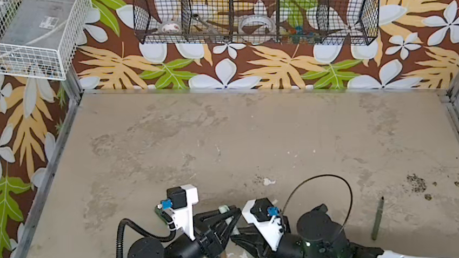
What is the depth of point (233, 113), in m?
1.180
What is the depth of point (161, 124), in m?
1.151
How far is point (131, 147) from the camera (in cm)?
109.9
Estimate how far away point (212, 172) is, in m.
1.038
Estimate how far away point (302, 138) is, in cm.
111.7
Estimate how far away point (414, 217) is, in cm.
96.3
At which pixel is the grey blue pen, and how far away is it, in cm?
(375, 229), 94.2 cm
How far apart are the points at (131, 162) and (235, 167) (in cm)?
28.1
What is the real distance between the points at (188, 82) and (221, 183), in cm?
37.9
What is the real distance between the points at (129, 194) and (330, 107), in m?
0.627
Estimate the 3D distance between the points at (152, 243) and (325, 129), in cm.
66.5
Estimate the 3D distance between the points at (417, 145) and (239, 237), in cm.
63.0
